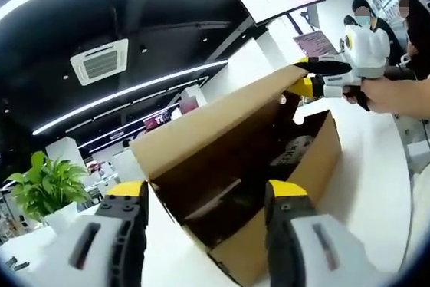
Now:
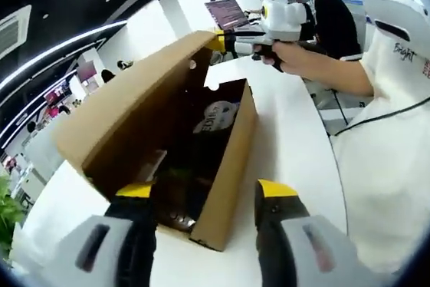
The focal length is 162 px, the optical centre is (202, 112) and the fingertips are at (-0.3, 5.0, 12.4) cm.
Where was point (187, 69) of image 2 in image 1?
[277, 104]
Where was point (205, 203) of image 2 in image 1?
[242, 227]
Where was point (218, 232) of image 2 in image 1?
[246, 266]
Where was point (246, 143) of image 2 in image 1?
[321, 178]
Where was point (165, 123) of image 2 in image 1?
[245, 153]
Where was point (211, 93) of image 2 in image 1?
[297, 127]
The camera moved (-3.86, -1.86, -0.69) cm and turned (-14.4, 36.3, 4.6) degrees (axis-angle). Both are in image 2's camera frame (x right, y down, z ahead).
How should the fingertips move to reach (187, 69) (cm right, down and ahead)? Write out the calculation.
In image 1: (277, 104)
Lens distortion: too large to triangulate
Depth ≈ 34.0 cm
Right of the camera ≈ -3.4 cm
Down from the camera ≈ -9.4 cm
From the fingertips = (right, down, depth) − fingertips = (-3.4, -9.4, 34.0) − (-0.3, 5.0, 12.4) = (-3.1, -14.4, 21.6) cm
Would the fingertips close on that exact spot? no
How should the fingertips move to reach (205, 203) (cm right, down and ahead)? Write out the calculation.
In image 1: (242, 227)
Lens distortion: too large to triangulate
Depth ≈ 12.9 cm
Right of the camera ≈ 0.2 cm
Down from the camera ≈ 8.1 cm
From the fingertips = (right, down, depth) − fingertips = (0.2, 8.1, 12.9) − (-0.3, 5.0, 12.4) = (0.5, 3.1, 0.5) cm
Would the fingertips close on that exact spot? no
